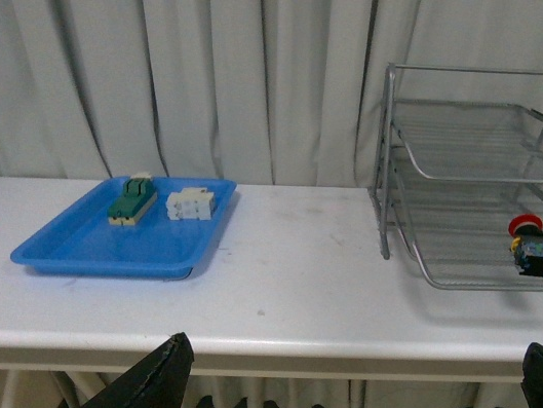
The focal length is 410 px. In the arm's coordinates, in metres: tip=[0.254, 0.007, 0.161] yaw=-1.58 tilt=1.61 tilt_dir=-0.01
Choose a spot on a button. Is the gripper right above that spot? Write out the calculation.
Button: at (529, 248)
Going straight down, the gripper lands: below the picture
Gap right in the picture ~ 0.227 m
Gap up in the picture ~ 0.310 m
Picture right, in the arm's axes = (cos(yaw), sin(yaw)) = (cos(-1.58), sin(-1.58)) = (-0.009, -1.000)
Picture up, in the arm's axes = (-sin(yaw), cos(yaw)) = (1.000, -0.009)
Move = gap right * picture right + gap up * picture up = 0.227 * (-0.009, -1.000) + 0.310 * (1.000, -0.009) = (0.308, -0.230) m
New position = tip + move = (0.254, 0.007) + (0.308, -0.230) = (0.562, -0.223) m
Length of the move = sqrt(0.308**2 + (-0.230)**2) = 0.384 m
Lined up (within 0.02 m)? 0.384 >= 0.02, so no
